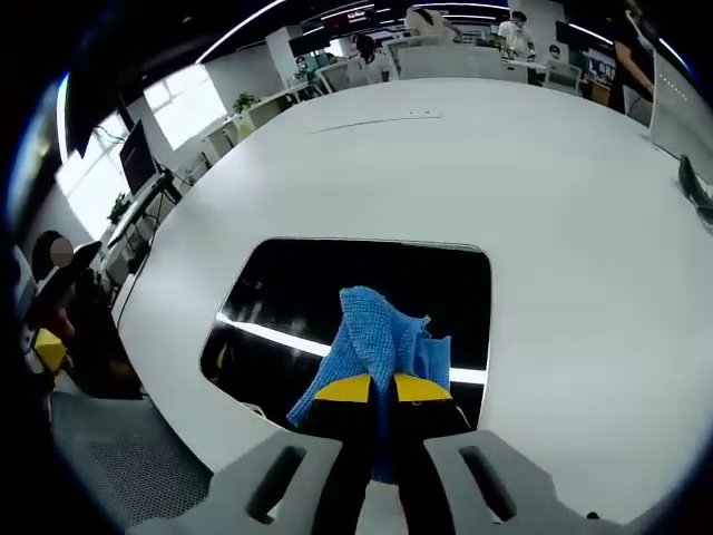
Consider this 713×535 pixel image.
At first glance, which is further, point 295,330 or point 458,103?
point 458,103

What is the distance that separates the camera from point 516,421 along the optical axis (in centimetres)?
9.4

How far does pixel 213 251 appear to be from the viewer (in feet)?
0.92

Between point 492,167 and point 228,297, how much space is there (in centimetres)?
32.9

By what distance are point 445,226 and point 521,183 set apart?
0.12 metres

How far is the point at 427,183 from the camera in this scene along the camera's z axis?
0.787 ft

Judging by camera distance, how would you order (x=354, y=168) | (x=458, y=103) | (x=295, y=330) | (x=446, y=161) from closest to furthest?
(x=295, y=330)
(x=446, y=161)
(x=354, y=168)
(x=458, y=103)

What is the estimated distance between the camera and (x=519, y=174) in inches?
8.56

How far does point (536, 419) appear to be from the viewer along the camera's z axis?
0.293ft

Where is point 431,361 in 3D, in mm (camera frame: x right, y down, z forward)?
(33, 47, 112)

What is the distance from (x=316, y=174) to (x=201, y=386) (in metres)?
0.31

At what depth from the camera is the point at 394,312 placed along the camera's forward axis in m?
0.12

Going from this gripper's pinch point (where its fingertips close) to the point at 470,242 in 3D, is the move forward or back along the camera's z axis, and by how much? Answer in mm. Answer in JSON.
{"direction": "forward", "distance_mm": 50}

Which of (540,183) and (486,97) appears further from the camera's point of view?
(486,97)

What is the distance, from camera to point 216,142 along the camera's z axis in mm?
3279

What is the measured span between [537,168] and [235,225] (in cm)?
42.0

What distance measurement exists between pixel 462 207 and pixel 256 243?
228 mm

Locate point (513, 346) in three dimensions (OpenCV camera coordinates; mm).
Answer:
(91, 47, 122)

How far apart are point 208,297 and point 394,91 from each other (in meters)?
0.80

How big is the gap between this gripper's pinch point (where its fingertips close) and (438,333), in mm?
37

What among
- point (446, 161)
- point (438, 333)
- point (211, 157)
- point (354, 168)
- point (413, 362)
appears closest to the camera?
point (413, 362)

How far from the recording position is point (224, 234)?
0.973 ft

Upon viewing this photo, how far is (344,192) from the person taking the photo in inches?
10.55

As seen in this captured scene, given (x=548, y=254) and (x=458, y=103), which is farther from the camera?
(x=458, y=103)

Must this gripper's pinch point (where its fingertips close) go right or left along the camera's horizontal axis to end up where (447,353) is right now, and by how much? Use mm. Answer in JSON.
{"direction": "right", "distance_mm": 32}

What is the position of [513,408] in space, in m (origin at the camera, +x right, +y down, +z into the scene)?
(0.084, 0.080, 0.100)

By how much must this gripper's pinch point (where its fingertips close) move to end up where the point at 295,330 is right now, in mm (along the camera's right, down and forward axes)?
(-65, -11, 37)
